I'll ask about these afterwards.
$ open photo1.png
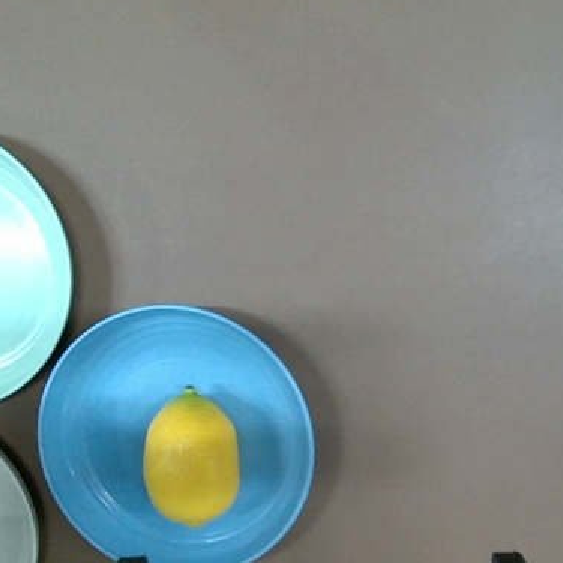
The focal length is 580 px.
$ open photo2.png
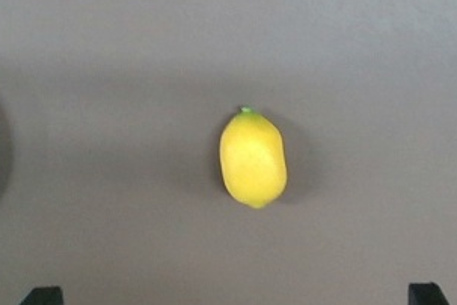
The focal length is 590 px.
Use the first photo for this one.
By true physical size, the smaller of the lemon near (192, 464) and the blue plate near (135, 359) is the lemon.
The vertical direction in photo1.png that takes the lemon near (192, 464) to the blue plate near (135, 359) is up.
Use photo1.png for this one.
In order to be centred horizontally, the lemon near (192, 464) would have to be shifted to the right.
